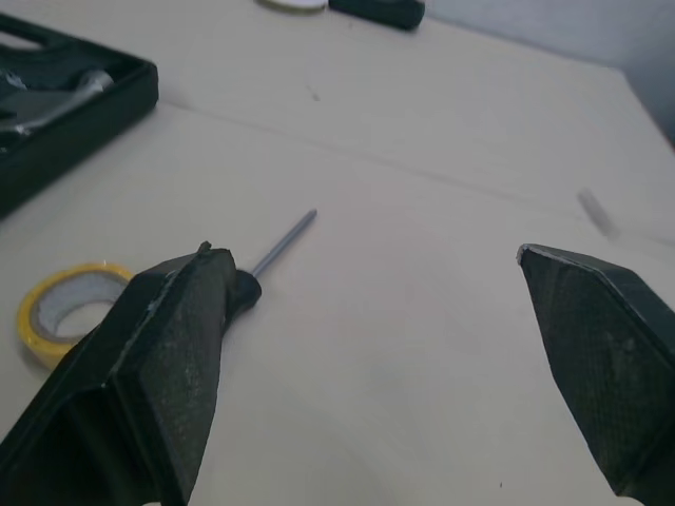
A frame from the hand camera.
The distance between the lens and the point at (104, 276) is 0.207 meters.
From the point at (43, 44) to the point at (119, 56) it is 0.054 meters.
Of the point at (84, 156) and the point at (165, 104), nearest the camera position is the point at (84, 156).
The depth of the point at (97, 273) minus the depth of the point at (631, 310) comes out to 0.142 meters.
In camera coordinates, the point at (43, 44) has a depth of 0.309 meters.
Measured from the camera, the point at (119, 56) is 0.312 meters away.
As the crow flies, the point at (97, 273) to the point at (84, 156) is 0.118 meters.
